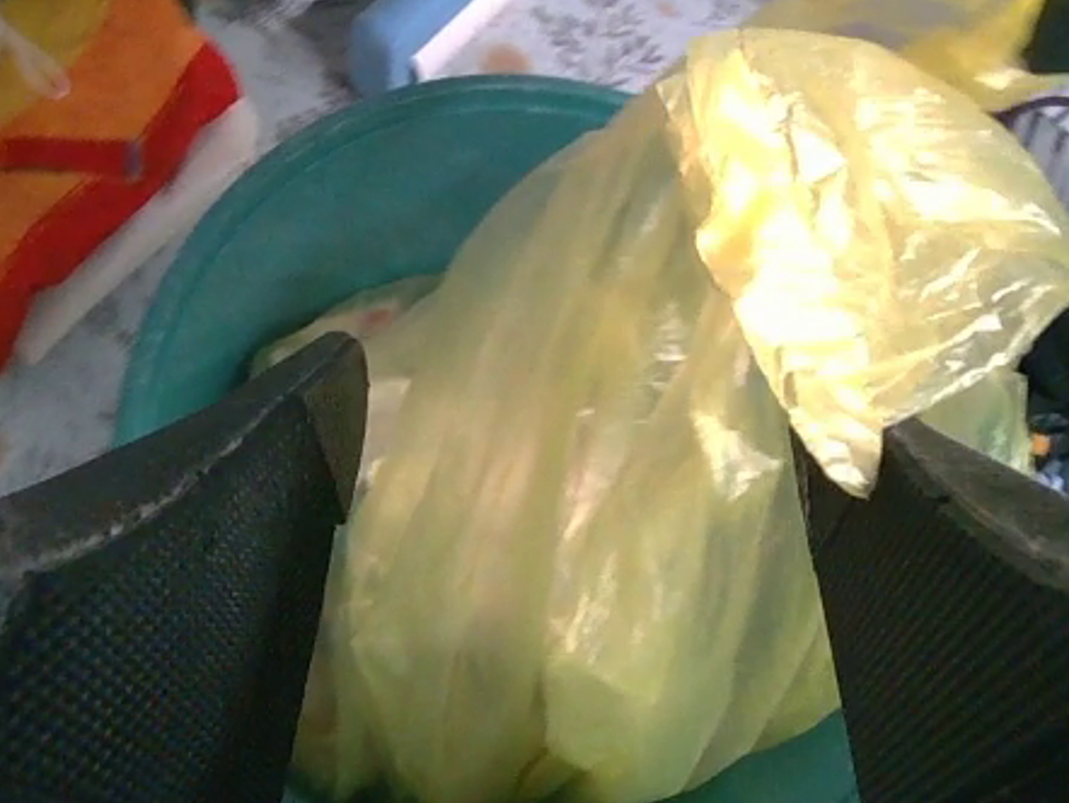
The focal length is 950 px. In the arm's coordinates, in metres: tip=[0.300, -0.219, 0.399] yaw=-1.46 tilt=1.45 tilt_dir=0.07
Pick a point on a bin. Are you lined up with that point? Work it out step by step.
Bin: pixel (368, 177)
Going straight down, the gripper lands at: (309, 661)
Offset right in the picture ≈ -0.027 m (measured in the arm's xy plane; from this camera angle, the point appears right of the landing spot)
Offset up in the picture ≈ 0.118 m
Picture right, in the arm's axes = (cos(yaw), sin(yaw)) = (cos(-1.46), sin(-1.46)) = (0.111, -0.994)
Picture up, in the arm's axes = (-sin(yaw), cos(yaw)) = (0.994, 0.111)
Move = offset right × picture right + offset up × picture up = -0.027 × (0.111, -0.994) + 0.118 × (0.994, 0.111) = (0.114, 0.040) m
Target = tip + move = (0.300, -0.219) + (0.114, 0.040) = (0.414, -0.179) m
Length of the move = √(0.114² + 0.040²) = 0.121 m
Lined up (within 0.02 m)? 0.121 ≥ 0.02, so no
